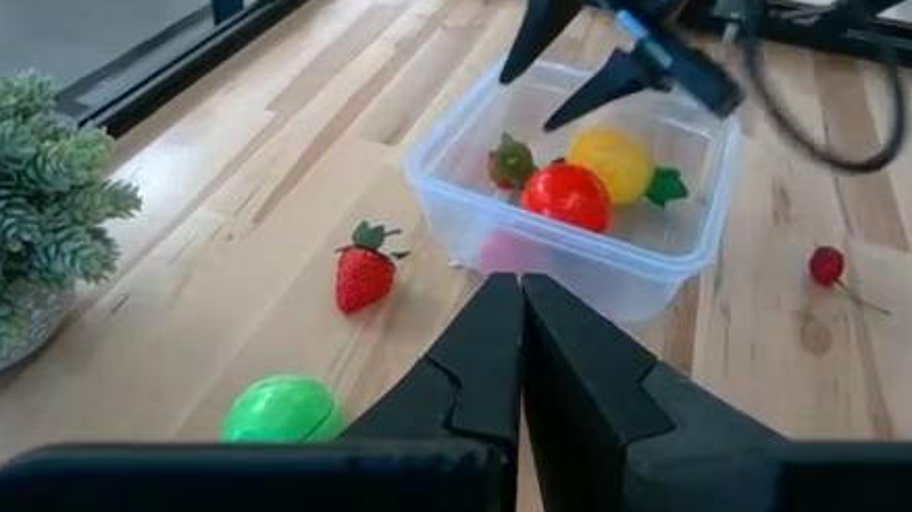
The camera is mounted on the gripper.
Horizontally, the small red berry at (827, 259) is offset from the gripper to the right.
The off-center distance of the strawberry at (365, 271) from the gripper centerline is 3 inches left.
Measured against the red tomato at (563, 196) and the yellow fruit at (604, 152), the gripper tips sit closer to the red tomato.
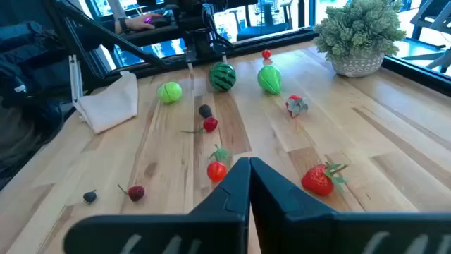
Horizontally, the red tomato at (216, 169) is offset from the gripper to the left.
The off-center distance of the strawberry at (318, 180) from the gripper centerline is 3 inches right.
